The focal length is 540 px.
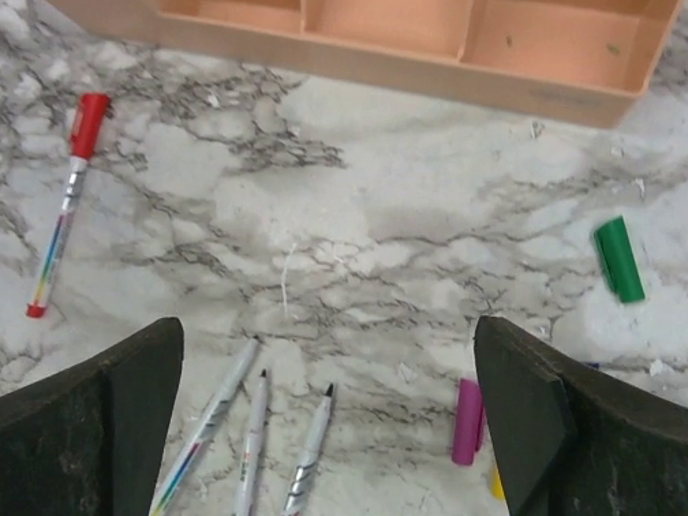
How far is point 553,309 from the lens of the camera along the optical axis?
26.8 cm

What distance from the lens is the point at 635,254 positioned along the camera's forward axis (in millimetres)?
263

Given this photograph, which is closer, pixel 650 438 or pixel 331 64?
pixel 650 438

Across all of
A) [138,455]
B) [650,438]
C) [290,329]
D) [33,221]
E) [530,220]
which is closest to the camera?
[650,438]

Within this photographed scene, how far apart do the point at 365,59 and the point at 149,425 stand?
211 millimetres

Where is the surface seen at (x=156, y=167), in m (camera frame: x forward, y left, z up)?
(0.323, 0.112, 0.054)

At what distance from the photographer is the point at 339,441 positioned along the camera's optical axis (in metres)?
0.283

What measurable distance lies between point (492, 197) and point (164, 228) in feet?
0.614

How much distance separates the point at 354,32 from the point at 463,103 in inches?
2.70

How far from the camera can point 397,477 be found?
27.5cm

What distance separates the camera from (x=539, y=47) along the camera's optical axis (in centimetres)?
28.1

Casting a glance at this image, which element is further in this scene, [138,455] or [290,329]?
[290,329]

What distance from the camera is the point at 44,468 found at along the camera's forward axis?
0.080 metres

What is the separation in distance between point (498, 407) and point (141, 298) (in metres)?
0.246

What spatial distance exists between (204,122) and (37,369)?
0.180m

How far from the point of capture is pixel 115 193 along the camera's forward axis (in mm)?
327

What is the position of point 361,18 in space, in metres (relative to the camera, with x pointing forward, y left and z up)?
(0.278, -0.009, 0.124)

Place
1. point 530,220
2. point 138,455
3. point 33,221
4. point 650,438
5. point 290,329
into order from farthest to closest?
point 33,221
point 290,329
point 530,220
point 138,455
point 650,438

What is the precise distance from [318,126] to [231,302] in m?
0.111

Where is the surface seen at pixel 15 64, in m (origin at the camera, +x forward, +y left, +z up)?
(0.352, 0.215, 0.126)

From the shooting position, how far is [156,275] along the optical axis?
0.315m

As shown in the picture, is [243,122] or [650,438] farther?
[243,122]

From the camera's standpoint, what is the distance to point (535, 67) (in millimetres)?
281
